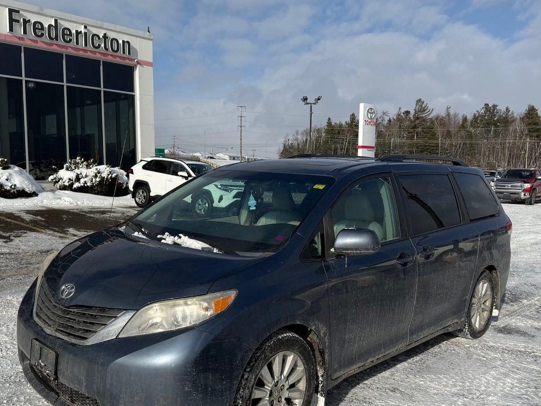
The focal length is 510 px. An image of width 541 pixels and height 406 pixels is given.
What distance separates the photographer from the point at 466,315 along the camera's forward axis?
16.2ft

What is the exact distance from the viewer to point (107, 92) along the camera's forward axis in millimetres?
22625

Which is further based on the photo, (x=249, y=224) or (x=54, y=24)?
(x=54, y=24)

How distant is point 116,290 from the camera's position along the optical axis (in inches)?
109

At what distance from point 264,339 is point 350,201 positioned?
1329 millimetres

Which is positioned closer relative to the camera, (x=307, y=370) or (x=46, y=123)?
(x=307, y=370)

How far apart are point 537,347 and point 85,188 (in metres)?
16.5

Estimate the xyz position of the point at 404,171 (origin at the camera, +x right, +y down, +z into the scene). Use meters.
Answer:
(1.11, -0.25, 4.39)

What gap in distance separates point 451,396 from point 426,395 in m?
0.19

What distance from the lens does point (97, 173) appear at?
18.6 m

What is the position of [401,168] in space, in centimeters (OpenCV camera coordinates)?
(109, -28, 440)

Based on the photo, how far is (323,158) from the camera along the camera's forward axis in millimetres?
4647

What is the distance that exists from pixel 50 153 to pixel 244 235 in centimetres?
1935

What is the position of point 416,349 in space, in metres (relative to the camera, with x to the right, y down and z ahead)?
(1.36, 1.36, 4.85)

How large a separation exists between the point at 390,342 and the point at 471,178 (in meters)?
2.32

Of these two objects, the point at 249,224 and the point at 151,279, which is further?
the point at 249,224

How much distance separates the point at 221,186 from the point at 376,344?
1.69 meters

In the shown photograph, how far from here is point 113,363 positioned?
99.2 inches

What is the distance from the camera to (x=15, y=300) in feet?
18.1

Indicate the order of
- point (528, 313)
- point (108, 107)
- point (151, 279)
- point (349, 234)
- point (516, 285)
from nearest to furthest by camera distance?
point (151, 279)
point (349, 234)
point (528, 313)
point (516, 285)
point (108, 107)

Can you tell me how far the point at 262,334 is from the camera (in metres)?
2.78

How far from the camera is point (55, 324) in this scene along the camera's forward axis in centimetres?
282

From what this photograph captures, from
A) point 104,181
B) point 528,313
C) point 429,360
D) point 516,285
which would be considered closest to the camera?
point 429,360
